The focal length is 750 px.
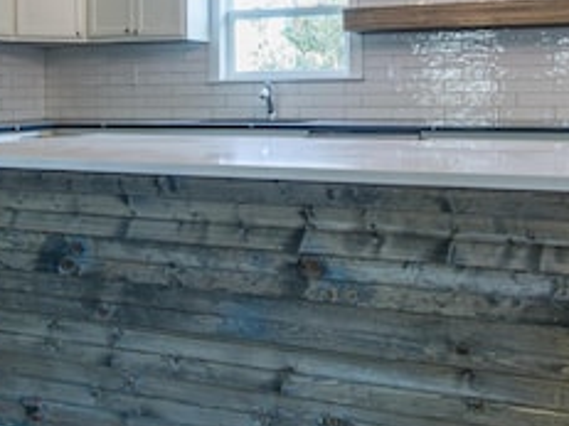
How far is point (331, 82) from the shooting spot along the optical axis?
4612 mm

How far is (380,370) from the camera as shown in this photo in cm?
204

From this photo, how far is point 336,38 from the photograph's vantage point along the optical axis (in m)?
4.62

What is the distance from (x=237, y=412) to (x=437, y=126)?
2.15 metres

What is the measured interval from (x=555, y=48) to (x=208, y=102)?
224 centimetres

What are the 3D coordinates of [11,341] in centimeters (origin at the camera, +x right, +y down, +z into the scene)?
(-88, 40, 255)

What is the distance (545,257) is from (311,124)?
8.09 ft

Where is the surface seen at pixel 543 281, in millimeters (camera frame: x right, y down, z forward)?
(632, 161, 1840)

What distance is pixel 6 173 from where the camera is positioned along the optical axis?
97.6 inches

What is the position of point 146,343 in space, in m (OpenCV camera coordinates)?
(-0.41, 0.38, 2.34)

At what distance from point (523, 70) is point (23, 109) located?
134 inches

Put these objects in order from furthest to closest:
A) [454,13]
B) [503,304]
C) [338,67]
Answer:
1. [338,67]
2. [454,13]
3. [503,304]

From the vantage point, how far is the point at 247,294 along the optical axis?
2.18m

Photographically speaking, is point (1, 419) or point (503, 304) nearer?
point (503, 304)

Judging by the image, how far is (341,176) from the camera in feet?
5.97

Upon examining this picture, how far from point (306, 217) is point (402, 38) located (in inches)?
104

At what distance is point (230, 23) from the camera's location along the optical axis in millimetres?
4890

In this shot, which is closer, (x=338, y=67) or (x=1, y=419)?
(x=1, y=419)

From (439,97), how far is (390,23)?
0.59 m

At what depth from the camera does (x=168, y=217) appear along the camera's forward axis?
2.24 m

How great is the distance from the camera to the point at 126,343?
237cm

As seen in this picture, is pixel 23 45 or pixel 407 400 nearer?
pixel 407 400

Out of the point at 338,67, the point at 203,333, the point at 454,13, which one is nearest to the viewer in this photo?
the point at 203,333
